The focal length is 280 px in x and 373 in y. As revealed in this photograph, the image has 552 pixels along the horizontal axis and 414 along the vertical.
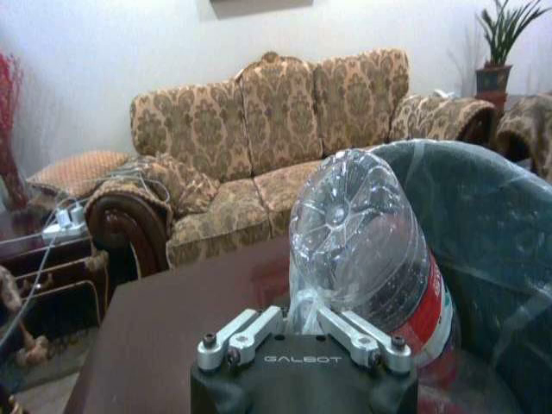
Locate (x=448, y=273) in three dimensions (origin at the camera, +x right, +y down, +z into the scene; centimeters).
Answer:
(15.3, 4.3, 25.2)

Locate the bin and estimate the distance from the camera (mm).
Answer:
(483,259), 230 mm

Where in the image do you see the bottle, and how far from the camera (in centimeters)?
[366,237], 17.5 centimeters

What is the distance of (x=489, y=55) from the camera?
8.553 ft

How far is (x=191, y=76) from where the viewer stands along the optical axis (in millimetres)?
2076

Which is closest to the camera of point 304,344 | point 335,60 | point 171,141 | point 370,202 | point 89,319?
point 304,344

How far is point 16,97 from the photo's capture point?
72.41 inches

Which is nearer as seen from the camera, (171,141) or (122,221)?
(122,221)

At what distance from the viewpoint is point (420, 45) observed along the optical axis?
243.9 cm

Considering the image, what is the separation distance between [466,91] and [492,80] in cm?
27.3

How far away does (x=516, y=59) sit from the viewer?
8.658ft

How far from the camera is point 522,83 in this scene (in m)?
2.71

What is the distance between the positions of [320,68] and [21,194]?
2120mm

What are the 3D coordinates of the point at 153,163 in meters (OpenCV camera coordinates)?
(-0.685, -0.189, 1.522)

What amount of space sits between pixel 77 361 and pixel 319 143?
1.77m

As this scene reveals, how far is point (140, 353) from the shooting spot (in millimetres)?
721

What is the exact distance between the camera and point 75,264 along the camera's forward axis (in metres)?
1.40

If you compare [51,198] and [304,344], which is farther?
[51,198]

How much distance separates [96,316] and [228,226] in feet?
2.76
